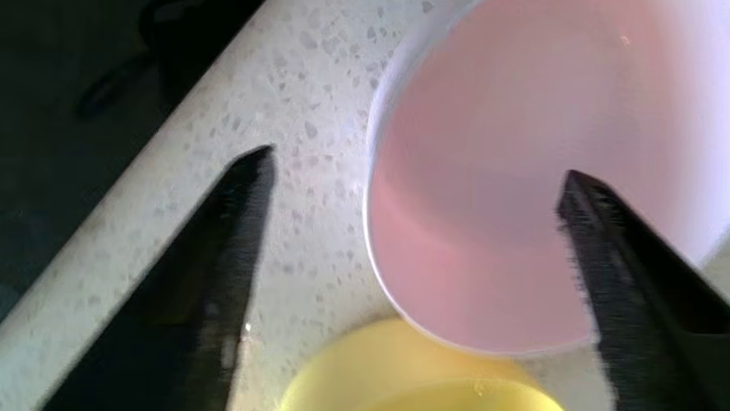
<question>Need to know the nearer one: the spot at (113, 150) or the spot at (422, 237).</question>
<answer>Between the spot at (113, 150) and the spot at (422, 237), the one more in the foreground is the spot at (113, 150).</answer>
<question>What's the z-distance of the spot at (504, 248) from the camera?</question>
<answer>Relative to the camera, the spot at (504, 248) sits at a depth of 19.4 cm.</answer>
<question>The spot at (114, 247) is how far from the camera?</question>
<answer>Measured from the camera, the spot at (114, 247) is 17.1 cm away.</answer>
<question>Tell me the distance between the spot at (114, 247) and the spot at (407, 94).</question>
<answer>The real-world distance between the spot at (114, 247) and the spot at (407, 94) is approximately 10.4 cm.</answer>
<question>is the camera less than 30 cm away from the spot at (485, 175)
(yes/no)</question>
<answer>Yes</answer>
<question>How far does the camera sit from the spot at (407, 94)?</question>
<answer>From the lens, the spot at (407, 94) is about 16.3 cm away.</answer>
